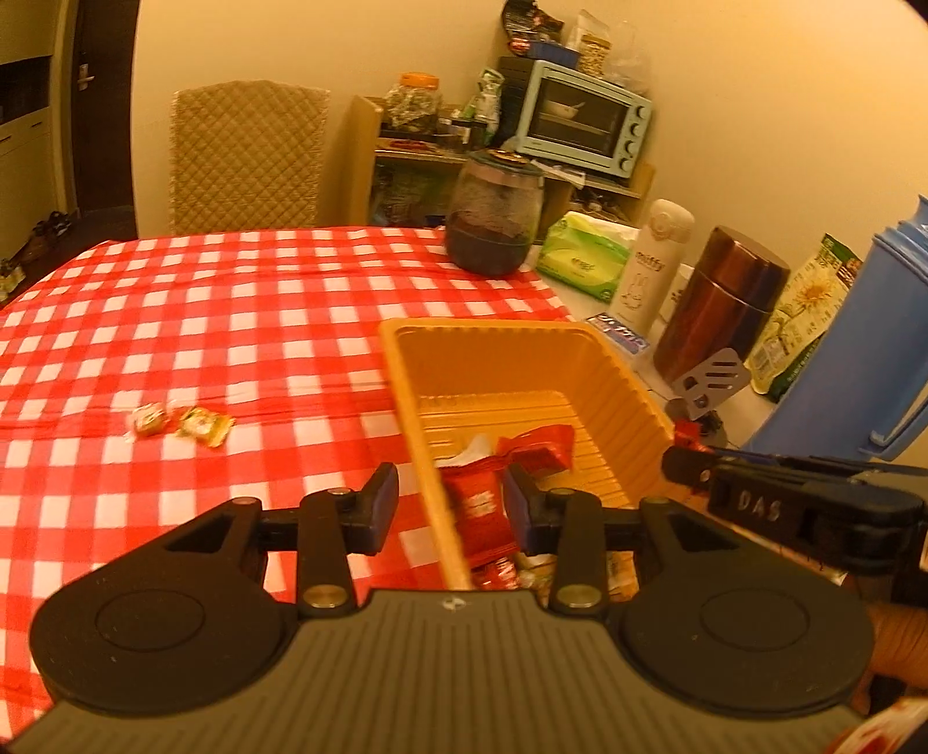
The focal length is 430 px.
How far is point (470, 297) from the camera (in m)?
0.535
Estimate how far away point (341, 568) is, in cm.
6.8
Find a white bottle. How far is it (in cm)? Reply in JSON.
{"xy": [655, 257], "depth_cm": 48.4}
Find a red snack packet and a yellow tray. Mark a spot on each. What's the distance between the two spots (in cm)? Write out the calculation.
Red snack packet: pixel (543, 451), depth: about 30.5 cm
Yellow tray: pixel (462, 378), depth: about 38.1 cm
Offset in the image plane: about 7.6 cm
Depth offset = 38.1 - 30.5 = 7.6 cm
Straight-line distance = sqrt(offset in the image plane^2 + depth offset^2) = sqrt(7.6^2 + 7.6^2) = 10.7 cm
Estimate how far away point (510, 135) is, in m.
1.124
